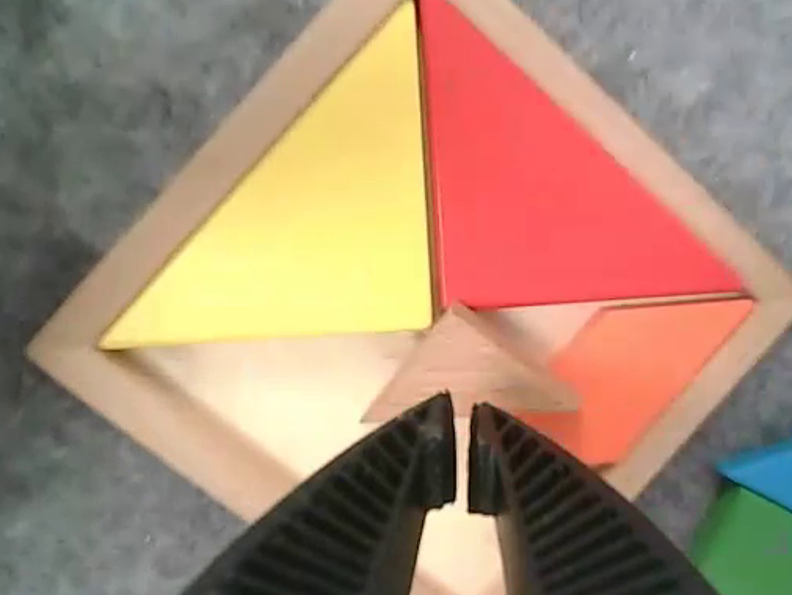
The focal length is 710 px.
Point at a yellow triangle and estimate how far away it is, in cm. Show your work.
Position in the image: (316, 250)
Endpoints: (252, 170), (424, 325)
Size in pixels = sqrt((424 - 252)^2 + (325 - 170)^2) = 232 px
Real size ≈ 4.8 cm
Depth = focal length * real size / size in pixels = 710 * 4.8 / 232 = 14.7 cm
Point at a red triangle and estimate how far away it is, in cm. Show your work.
Position in the image: (544, 220)
Endpoints: (439, 287), (586, 132)
Size in pixels = sqrt((586 - 439)^2 + (287 - 132)^2) = 214 px
Real size ≈ 4.6 cm
Depth = focal length * real size / size in pixels = 710 * 4.6 / 214 = 15.3 cm
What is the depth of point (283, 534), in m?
0.091
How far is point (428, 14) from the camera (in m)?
0.146
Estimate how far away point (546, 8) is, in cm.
16.0
